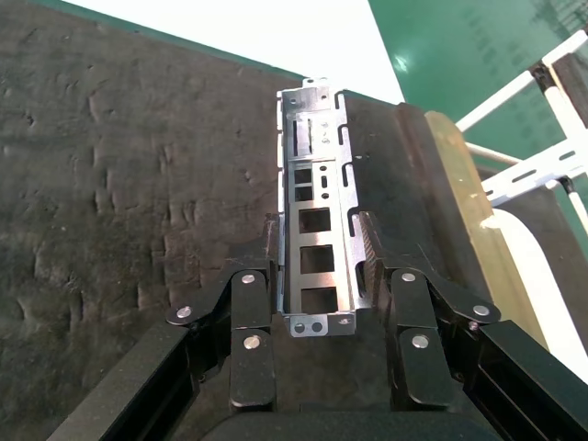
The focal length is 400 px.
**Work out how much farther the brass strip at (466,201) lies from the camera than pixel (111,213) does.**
Estimated 0.129 meters.

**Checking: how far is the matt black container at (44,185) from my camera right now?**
Maybe 0.144 meters.

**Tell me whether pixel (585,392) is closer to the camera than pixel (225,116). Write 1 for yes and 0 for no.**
1

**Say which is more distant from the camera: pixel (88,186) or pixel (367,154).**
I'd go with pixel (367,154).

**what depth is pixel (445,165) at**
Its depth is about 0.287 meters.

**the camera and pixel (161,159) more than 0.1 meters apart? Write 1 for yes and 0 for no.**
1

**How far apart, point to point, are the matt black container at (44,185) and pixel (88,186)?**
About 0.014 meters apart.

